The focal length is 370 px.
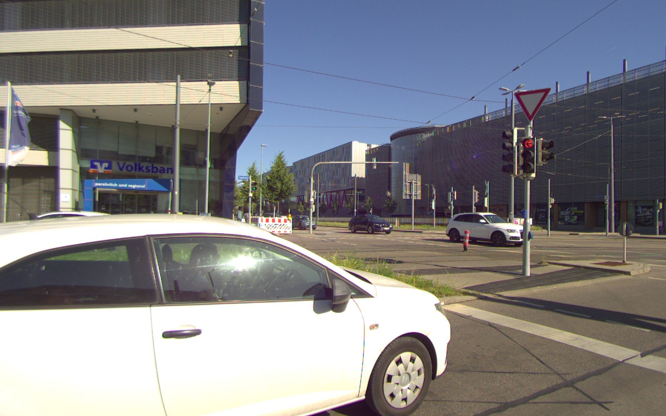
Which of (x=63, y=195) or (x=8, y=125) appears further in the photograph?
(x=63, y=195)

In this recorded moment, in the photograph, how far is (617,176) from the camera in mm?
56112

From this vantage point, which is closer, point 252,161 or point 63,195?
point 63,195

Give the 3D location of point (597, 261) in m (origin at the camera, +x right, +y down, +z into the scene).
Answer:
(7.33, 1.44, 10.11)

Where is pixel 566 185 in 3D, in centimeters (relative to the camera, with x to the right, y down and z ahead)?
(4012, -370, 6299)

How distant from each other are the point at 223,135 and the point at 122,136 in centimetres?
793

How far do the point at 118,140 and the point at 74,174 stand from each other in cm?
404

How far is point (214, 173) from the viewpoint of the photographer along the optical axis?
114 ft

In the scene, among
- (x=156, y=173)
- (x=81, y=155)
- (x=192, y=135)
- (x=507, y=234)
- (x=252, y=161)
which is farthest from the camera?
(x=252, y=161)

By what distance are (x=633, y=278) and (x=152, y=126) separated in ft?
110

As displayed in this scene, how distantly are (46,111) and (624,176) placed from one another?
232 feet

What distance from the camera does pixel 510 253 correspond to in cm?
1274

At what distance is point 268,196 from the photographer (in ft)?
118

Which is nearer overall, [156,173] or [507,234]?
[507,234]

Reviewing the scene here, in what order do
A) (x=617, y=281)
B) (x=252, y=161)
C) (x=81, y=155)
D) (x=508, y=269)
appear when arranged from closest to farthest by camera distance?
(x=617, y=281) → (x=508, y=269) → (x=81, y=155) → (x=252, y=161)

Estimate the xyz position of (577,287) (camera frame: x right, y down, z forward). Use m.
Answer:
(4.87, 1.52, 7.28)

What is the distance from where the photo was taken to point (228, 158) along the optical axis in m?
31.7

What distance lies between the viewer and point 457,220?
2034cm

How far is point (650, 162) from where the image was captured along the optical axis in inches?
2055

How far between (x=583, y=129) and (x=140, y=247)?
73.5 meters

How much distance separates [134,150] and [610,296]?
33.2m

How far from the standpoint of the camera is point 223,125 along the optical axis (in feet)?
106

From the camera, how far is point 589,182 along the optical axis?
59.8 m
